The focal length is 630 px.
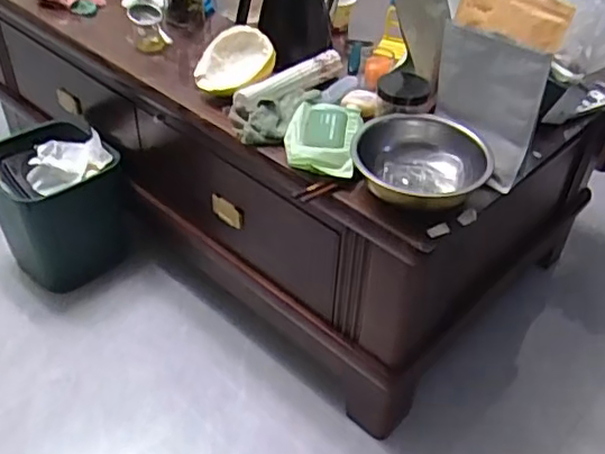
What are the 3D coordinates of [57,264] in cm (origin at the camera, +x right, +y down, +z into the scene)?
(-49.8, 7.7, 132.3)

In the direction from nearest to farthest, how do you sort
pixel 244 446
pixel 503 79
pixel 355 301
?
pixel 503 79
pixel 355 301
pixel 244 446

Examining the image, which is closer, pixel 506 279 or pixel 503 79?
pixel 503 79

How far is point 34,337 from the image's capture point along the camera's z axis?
49.49 inches

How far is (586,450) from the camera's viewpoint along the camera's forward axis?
45.58 inches

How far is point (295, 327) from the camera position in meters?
1.144

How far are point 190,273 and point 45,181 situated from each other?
33.6cm

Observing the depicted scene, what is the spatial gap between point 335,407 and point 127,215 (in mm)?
575

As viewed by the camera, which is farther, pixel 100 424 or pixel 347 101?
pixel 100 424

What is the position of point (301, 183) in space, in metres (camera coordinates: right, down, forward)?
(-0.001, -0.064, 0.944)

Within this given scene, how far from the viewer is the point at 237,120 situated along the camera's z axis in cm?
99.8

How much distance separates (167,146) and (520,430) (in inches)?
33.58

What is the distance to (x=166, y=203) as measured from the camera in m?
1.315

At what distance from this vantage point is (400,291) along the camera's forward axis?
906 mm

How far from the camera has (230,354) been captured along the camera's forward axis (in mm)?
1276

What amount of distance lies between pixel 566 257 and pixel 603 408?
411 millimetres

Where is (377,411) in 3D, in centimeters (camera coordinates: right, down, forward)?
(13.2, 32.3, 110.2)

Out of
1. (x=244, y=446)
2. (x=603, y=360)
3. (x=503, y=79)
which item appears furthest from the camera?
(x=603, y=360)

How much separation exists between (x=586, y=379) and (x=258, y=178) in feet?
2.733

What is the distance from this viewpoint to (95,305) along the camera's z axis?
52.44 inches

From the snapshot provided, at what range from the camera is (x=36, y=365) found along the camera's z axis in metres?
1.225

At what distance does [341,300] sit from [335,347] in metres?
0.108

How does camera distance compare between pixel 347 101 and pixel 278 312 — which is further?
pixel 278 312
